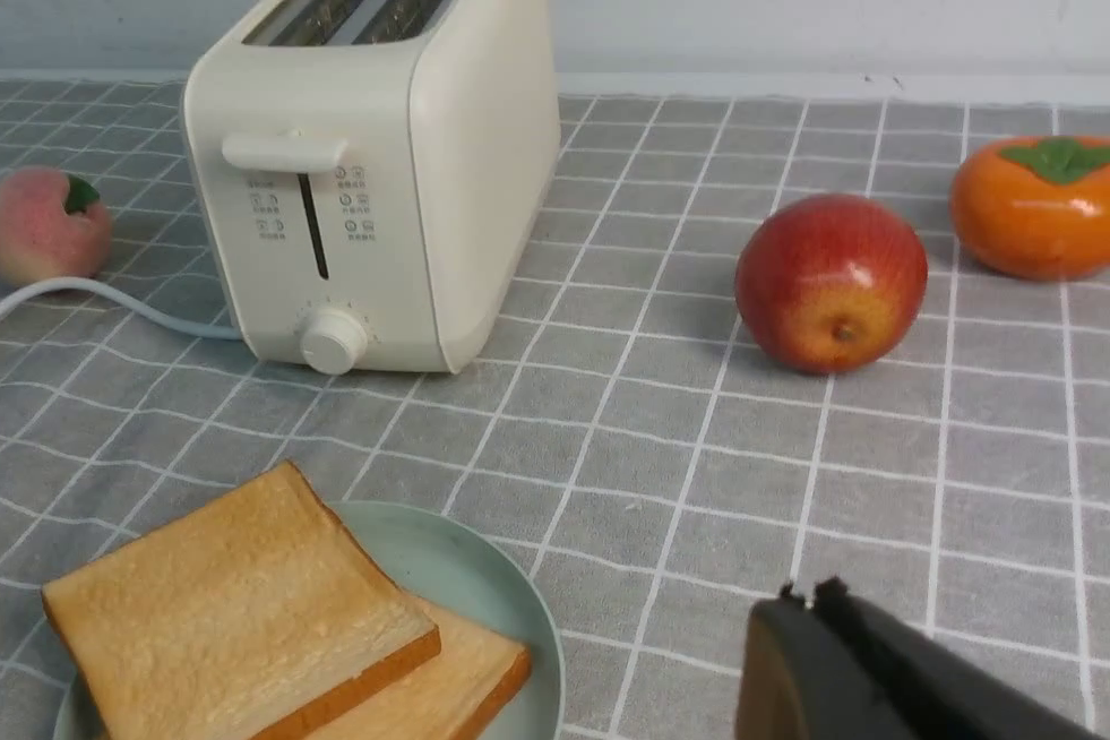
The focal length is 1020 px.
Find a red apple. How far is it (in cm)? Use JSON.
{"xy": [831, 281], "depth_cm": 44.4}
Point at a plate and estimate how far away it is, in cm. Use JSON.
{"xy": [438, 558], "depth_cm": 42.9}
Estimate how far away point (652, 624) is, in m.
0.394
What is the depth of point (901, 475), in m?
0.435
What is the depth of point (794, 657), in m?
0.096
